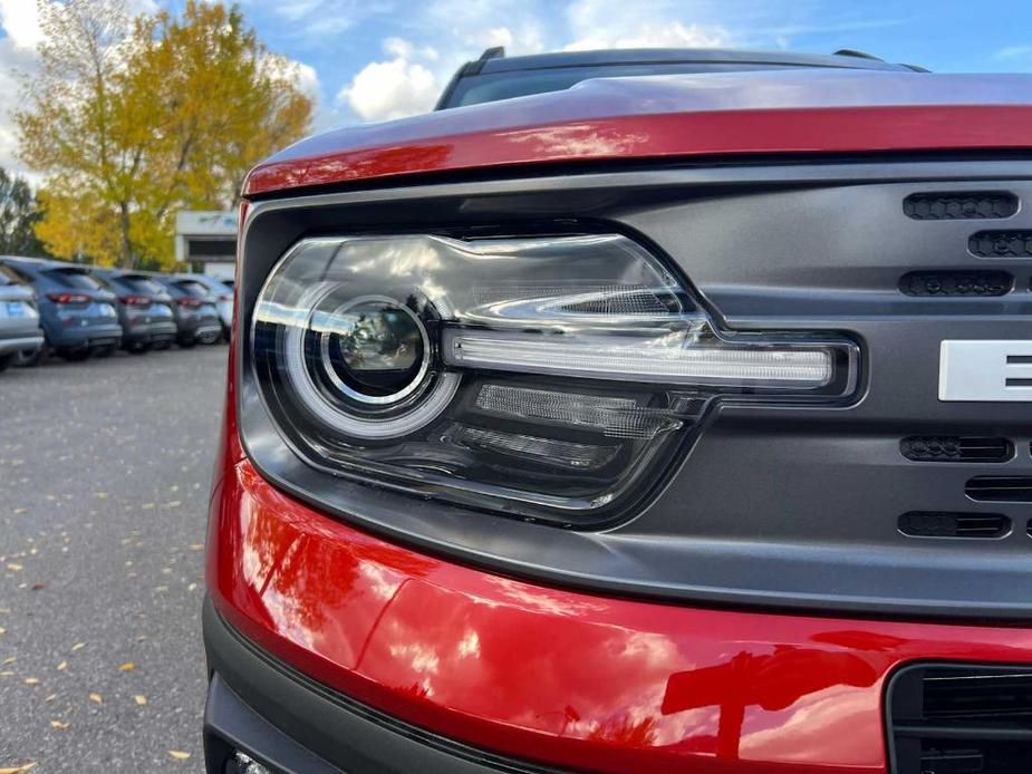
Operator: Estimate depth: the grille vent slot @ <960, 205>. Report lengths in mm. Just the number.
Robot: 829
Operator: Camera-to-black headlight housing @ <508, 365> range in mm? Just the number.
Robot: 917
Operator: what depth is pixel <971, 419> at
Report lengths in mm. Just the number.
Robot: 823
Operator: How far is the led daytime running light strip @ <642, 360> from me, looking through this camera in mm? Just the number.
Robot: 882
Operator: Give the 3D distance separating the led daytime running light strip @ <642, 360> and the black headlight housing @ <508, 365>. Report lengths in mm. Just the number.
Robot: 105
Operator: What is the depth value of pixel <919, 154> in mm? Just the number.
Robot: 835
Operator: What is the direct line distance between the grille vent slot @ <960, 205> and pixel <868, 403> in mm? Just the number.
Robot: 150
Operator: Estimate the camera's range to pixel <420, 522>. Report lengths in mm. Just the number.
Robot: 925
